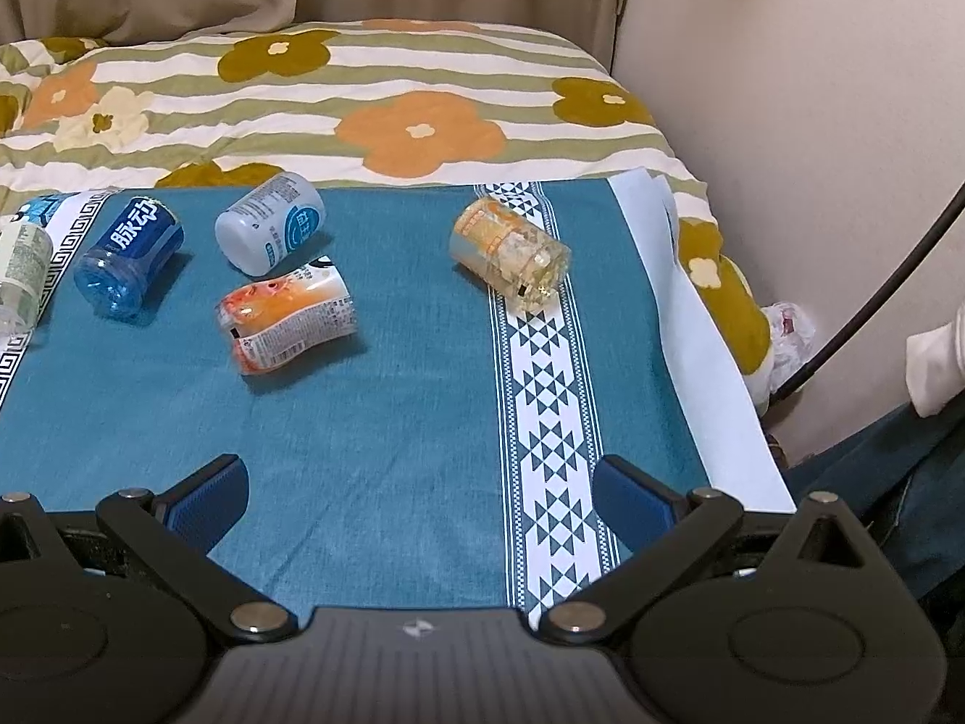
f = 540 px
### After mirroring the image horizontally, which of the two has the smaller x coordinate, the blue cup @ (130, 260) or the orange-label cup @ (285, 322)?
the orange-label cup

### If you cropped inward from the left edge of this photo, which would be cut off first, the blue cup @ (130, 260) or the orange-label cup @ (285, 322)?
the blue cup

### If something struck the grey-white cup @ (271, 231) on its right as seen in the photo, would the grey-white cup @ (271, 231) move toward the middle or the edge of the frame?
the edge

